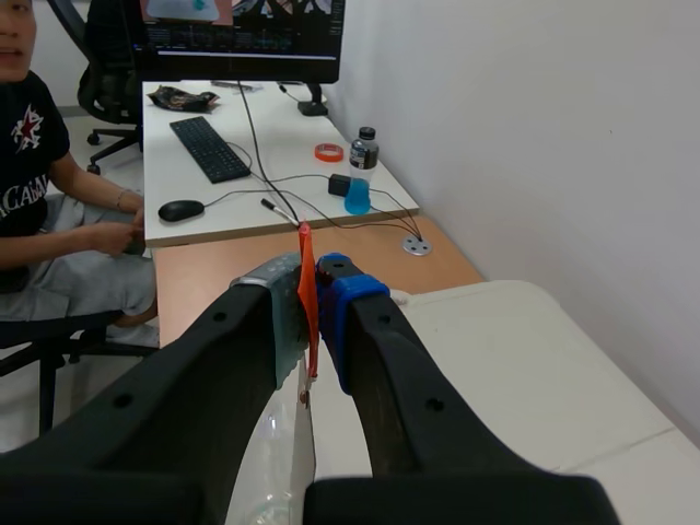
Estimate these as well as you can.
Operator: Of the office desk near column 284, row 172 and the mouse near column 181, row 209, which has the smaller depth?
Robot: the mouse
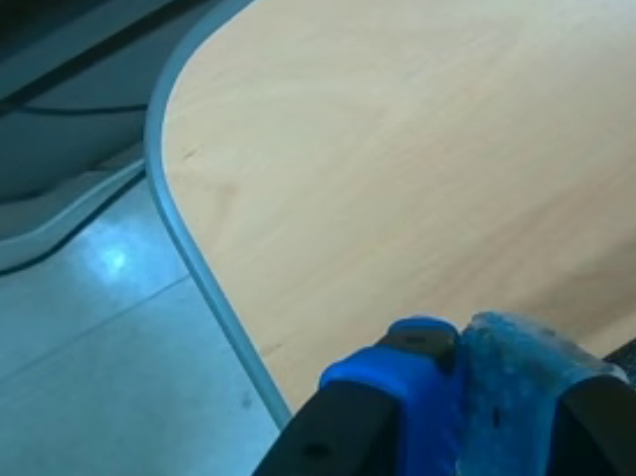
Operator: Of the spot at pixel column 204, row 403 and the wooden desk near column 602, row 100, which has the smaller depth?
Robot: the wooden desk near column 602, row 100
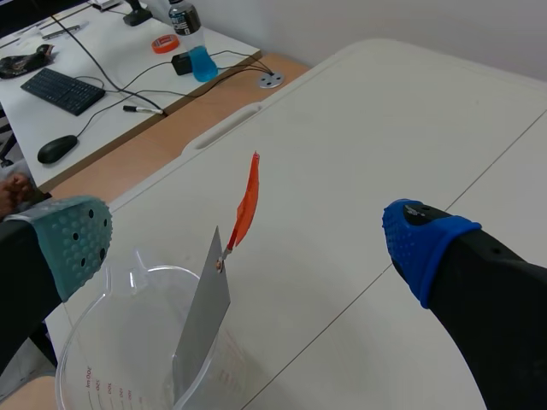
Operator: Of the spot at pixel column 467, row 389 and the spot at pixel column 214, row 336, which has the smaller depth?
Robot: the spot at pixel column 214, row 336
